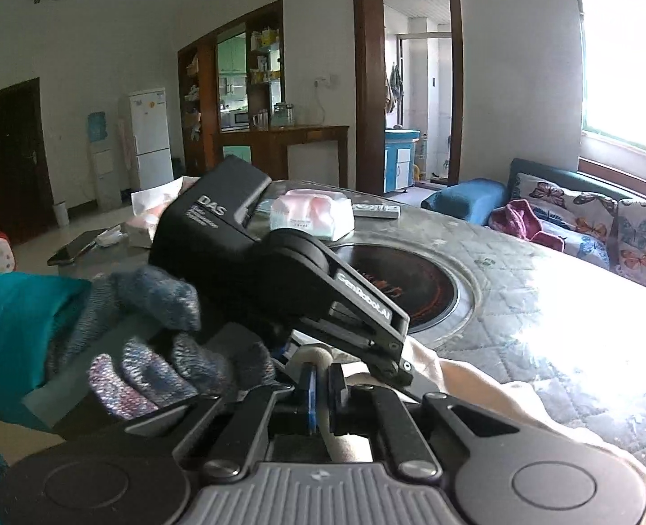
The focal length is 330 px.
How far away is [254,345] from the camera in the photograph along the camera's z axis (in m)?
0.16

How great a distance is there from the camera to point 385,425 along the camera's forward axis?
0.07 m

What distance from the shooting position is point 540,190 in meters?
1.49

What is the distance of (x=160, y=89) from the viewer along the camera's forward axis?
11.460 feet

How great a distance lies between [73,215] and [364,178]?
3844 millimetres

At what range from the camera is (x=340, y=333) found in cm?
15.5

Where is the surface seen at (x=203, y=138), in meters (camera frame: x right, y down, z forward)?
(-1.470, -1.567, 3.802)

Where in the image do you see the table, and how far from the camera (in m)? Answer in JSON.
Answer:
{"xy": [544, 321], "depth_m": 0.323}

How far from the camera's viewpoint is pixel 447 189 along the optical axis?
4.618 ft

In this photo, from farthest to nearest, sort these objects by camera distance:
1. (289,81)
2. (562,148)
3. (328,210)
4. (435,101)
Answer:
1. (435,101)
2. (289,81)
3. (562,148)
4. (328,210)

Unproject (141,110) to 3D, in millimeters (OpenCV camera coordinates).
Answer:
(-2204, -1917, 3393)

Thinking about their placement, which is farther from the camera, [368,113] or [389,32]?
[389,32]

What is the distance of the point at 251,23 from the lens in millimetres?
2812

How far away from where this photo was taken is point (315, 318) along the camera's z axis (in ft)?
0.51

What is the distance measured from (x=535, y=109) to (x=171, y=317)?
2.13m

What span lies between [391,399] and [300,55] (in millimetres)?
3081

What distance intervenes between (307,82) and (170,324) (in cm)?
292.0

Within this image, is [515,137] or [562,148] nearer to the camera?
[562,148]
